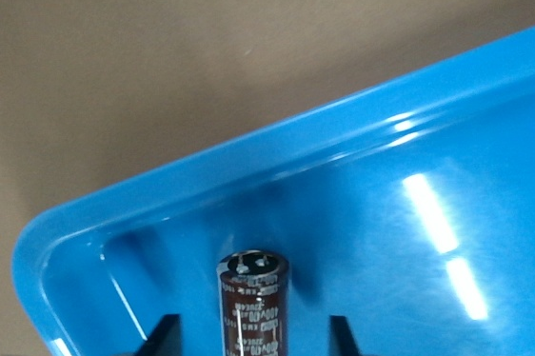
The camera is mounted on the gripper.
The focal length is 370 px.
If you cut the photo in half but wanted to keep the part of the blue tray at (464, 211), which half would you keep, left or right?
right

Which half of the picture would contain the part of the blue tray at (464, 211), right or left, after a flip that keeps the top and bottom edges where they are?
left

